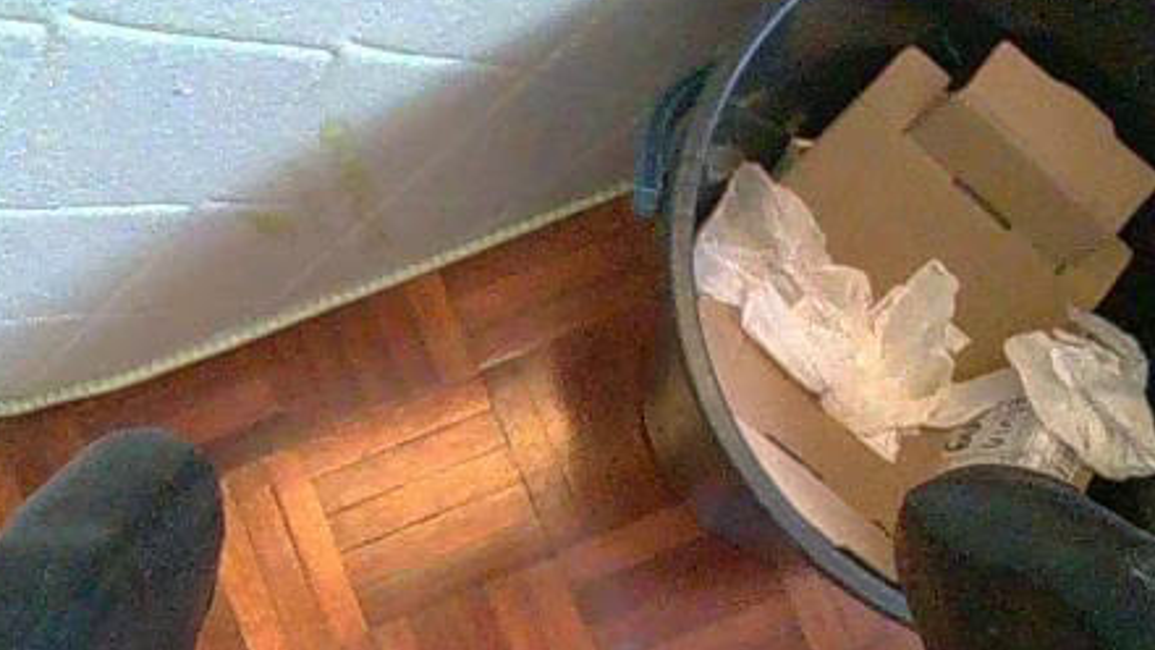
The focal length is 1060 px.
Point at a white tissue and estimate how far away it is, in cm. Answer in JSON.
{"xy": [1082, 376], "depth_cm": 49.4}
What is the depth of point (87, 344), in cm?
54.7
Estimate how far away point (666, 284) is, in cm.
38.7
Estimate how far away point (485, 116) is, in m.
0.472
